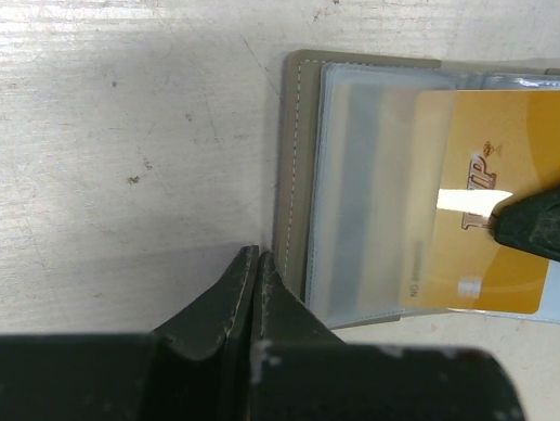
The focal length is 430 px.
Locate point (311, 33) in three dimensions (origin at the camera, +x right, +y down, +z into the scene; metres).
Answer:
(0.010, -0.056, 0.135)

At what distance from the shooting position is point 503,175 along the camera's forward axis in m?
0.152

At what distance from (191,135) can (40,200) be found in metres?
0.048

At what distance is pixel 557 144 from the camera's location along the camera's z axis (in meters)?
0.147

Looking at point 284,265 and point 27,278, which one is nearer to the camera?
point 27,278

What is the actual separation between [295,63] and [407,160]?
0.173ft

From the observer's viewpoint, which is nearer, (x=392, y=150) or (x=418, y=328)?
(x=392, y=150)

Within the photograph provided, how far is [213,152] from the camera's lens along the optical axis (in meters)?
0.136

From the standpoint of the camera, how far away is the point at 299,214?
0.151m

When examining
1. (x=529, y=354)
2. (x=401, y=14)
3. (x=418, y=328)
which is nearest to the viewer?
(x=401, y=14)

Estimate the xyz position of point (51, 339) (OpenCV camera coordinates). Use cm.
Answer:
(-1.8, 1.0, 3.3)

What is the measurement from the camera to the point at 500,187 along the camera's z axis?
0.505ft

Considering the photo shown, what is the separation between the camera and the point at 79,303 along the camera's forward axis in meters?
0.137

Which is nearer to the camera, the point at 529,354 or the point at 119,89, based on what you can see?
the point at 119,89

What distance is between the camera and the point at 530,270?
16.3 cm

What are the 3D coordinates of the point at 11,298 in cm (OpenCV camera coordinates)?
(-8.3, 2.7, 12.9)

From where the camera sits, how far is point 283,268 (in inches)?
6.19

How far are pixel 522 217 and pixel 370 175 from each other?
55 millimetres

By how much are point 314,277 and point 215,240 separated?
0.131 feet

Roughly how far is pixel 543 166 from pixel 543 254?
0.031 metres

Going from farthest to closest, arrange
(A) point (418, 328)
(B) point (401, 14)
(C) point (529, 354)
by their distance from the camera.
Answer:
(C) point (529, 354)
(A) point (418, 328)
(B) point (401, 14)

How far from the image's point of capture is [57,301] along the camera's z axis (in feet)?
0.441

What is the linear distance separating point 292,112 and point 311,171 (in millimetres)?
21
